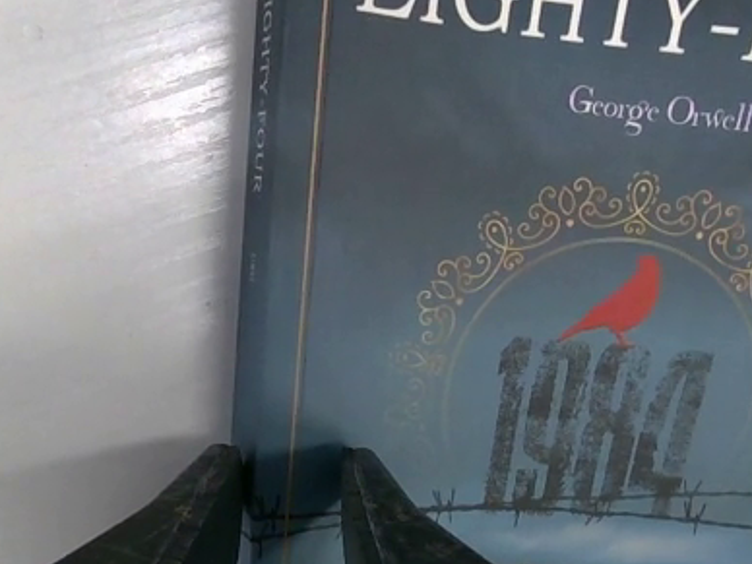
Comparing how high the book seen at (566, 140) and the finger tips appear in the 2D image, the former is higher.
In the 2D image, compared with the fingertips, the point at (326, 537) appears lower.
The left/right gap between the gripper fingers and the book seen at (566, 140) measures 5 centimeters right.
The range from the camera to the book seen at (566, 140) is 13 centimeters.
